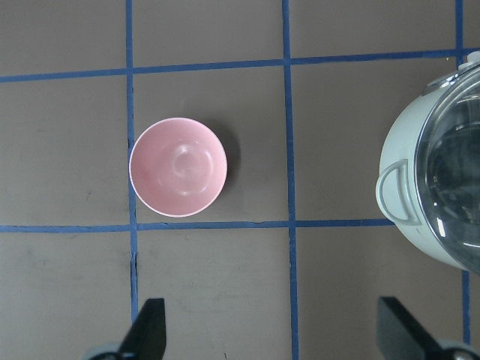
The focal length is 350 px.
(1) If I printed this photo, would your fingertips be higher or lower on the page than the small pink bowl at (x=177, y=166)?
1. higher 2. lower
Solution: 2.
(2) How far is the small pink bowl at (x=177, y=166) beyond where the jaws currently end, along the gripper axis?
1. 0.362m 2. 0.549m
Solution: 1.
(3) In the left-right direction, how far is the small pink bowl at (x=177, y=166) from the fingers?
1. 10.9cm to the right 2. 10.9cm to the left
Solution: 2.
